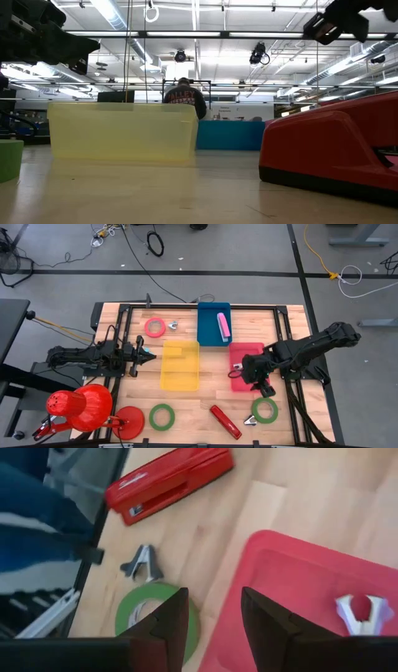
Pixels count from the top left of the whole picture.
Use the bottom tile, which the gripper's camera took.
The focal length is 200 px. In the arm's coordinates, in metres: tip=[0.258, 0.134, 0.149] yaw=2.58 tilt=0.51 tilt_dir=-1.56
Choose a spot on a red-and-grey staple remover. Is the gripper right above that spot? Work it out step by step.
Red-and-grey staple remover: pixel (360, 611)
Where the gripper would land: (241, 583)
Gap right in the picture ≈ 0.130 m
Gap up in the picture ≈ -0.029 m
Picture right, in the arm's axes = (cos(yaw), sin(yaw)) = (cos(2.58), sin(2.58)) = (-0.846, 0.533)
Picture up, in the arm's axes = (-sin(yaw), cos(yaw)) = (-0.533, -0.846)
Move = gap right * picture right + gap up * picture up = 0.130 * (-0.846, 0.533) + (-0.029) * (-0.533, -0.846) = (-0.095, 0.094) m
Target = tip + move = (0.258, 0.134) + (-0.095, 0.094) = (0.163, 0.228) m
Distance to move = sqrt((-0.095)^2 + 0.094^2) = 0.134 m
Lined up (within 0.02 m)? 0.134 >= 0.02, so no
